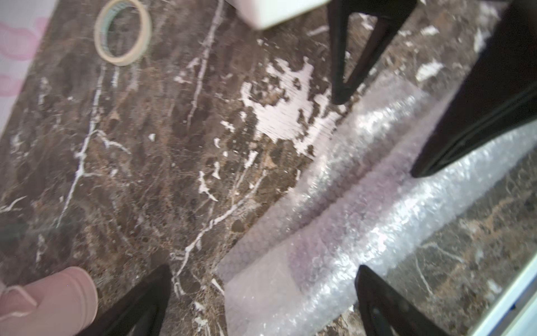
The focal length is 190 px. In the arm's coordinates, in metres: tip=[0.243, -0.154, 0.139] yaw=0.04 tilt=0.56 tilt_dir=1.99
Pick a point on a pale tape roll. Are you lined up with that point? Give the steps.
Pale tape roll: at (122, 32)
Spot straight below the gripper: (287, 218)
Gap right in the picture: about -0.245 m
Gap up in the picture: about 0.252 m
Picture right, in the arm's axes = (cos(yaw), sin(yaw)) = (cos(0.04), sin(0.04)) = (0.999, 0.040)
Picture up, in the arm's axes = (-sin(yaw), cos(yaw)) = (-0.040, 0.999)
Move = gap right * picture right + gap up * picture up = -0.245 * (0.999, 0.040) + 0.252 * (-0.040, 0.999) = (-0.255, 0.242) m
Target = tip + move = (0.243, -0.154) + (-0.255, 0.242) = (-0.012, 0.088) m
Distance to move = sqrt((-0.255)^2 + 0.242^2) = 0.352 m
Lined up (within 0.02 m)? 0.352 >= 0.02, so no
